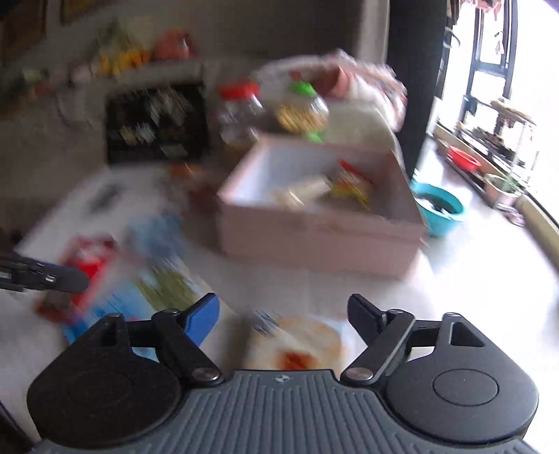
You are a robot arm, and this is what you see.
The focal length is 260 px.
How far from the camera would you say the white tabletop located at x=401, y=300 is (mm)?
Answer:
233 mm
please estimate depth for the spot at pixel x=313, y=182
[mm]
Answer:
354 mm
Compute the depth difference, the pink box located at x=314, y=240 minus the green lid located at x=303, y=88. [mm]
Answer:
-115 mm
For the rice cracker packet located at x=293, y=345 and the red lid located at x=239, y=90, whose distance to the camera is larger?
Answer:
The red lid
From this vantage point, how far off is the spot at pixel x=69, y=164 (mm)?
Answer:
666 mm
